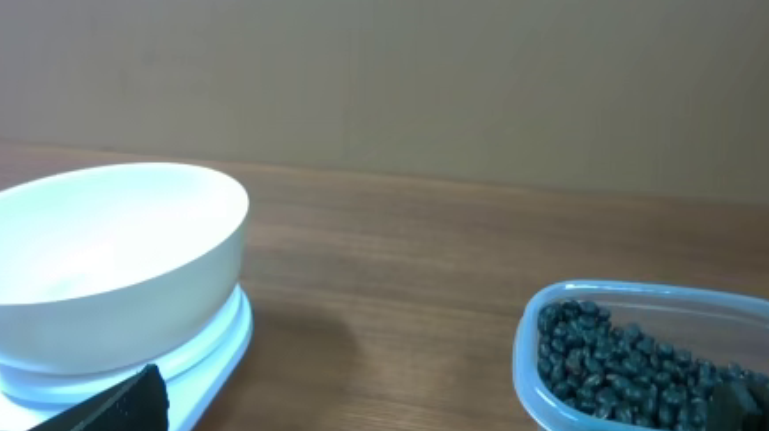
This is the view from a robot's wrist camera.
Input: For alignment with the white bowl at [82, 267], is a rightward move of the end effector required?
Output: no
Input: How far is it, along the gripper's heading, from the fingertips to the white bowl? No need to be exact. Use a full sentence.
Output: Projected onto the approach axis, the distance from the fingertips to the white bowl comes to 25 centimeters.
